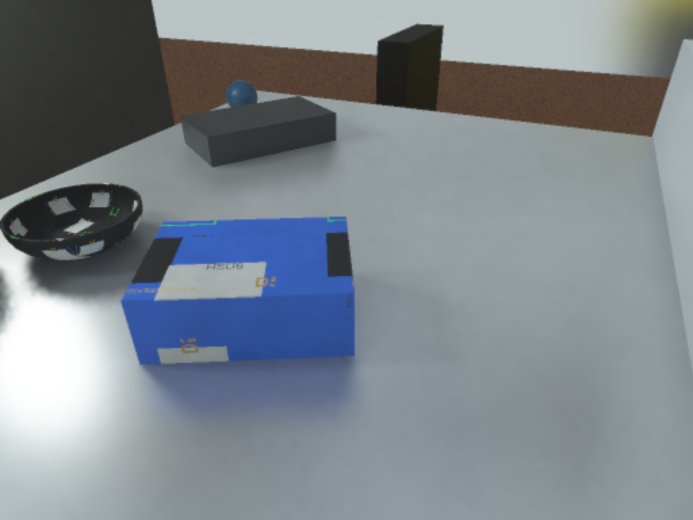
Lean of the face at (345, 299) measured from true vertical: 2°
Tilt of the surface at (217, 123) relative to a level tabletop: 0°
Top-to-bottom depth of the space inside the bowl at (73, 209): 0.039 meters
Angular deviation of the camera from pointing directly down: 58°
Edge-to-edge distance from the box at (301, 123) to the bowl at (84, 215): 0.189 meters
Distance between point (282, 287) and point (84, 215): 0.386 meters
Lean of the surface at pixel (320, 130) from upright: 0°
